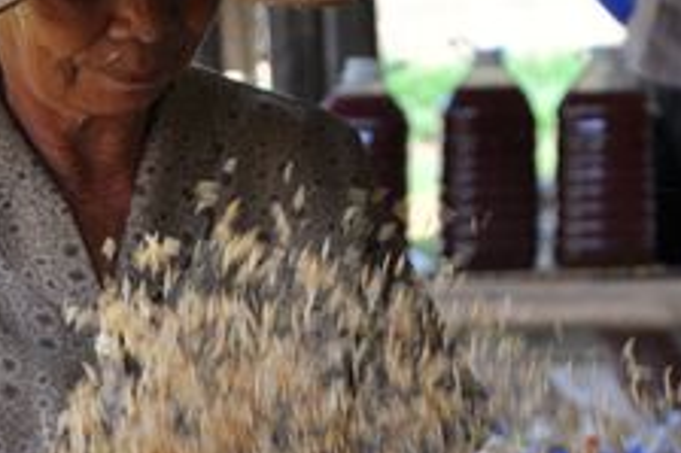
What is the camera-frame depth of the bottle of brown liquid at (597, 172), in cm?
435.5
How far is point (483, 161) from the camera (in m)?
4.422
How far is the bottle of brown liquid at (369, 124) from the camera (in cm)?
435.5
